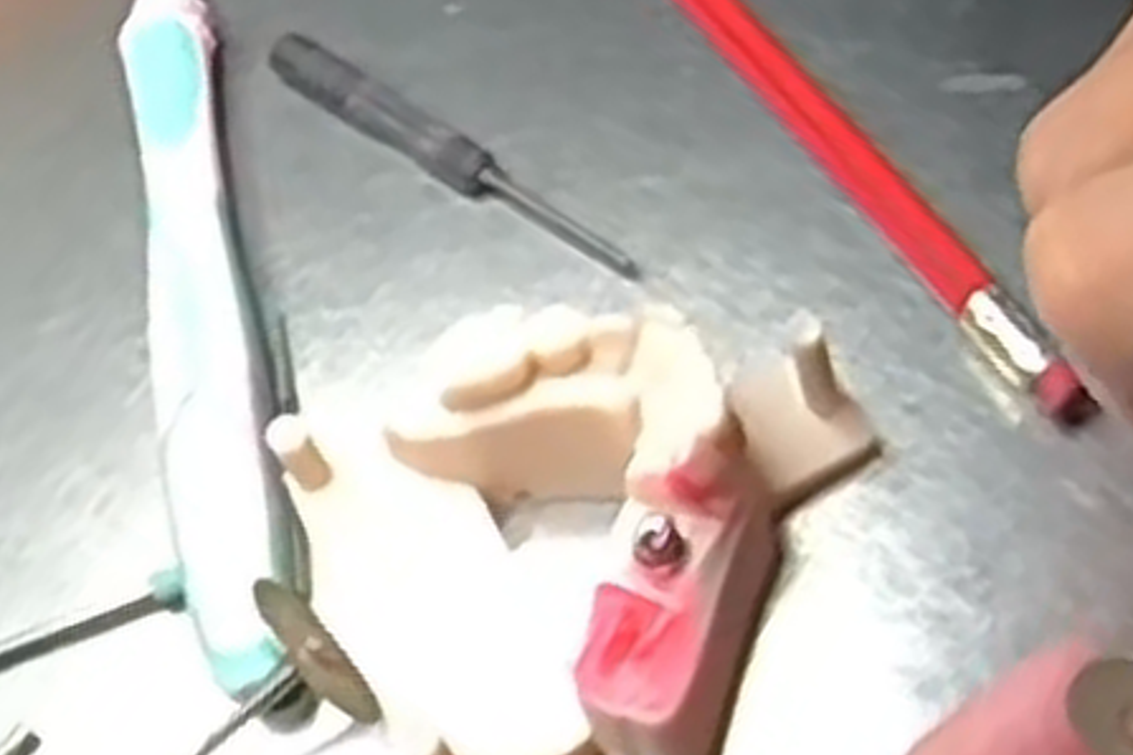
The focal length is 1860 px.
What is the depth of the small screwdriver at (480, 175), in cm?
27.2
